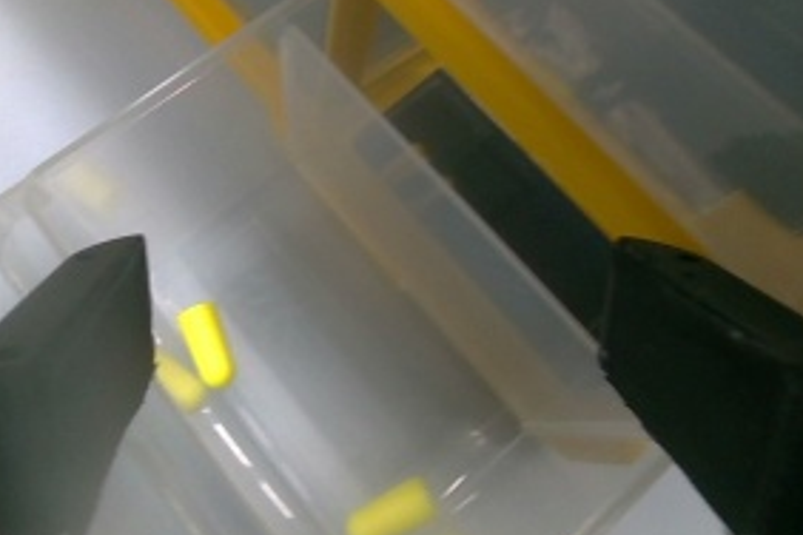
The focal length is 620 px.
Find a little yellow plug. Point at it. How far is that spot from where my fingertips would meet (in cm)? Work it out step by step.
Where the fingertips would meet: pixel (369, 268), depth ~ 11.2 cm
Little yellow plug: pixel (203, 325), depth ~ 18.0 cm
Forward = object depth - fingertip depth = 18.0 - 11.2 = 6.8 cm
Right of the fingertips ~ -4.3 cm
Down from the fingertips ~ 2.1 cm
Straight-line distance = sqrt(forward**2 + right**2 + down**2) = sqrt(6.8**2 + (-4.3)**2 + 2.1**2) = 8.3 cm
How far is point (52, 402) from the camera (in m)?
0.07
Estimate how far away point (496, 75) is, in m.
0.12
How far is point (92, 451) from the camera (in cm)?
7.8
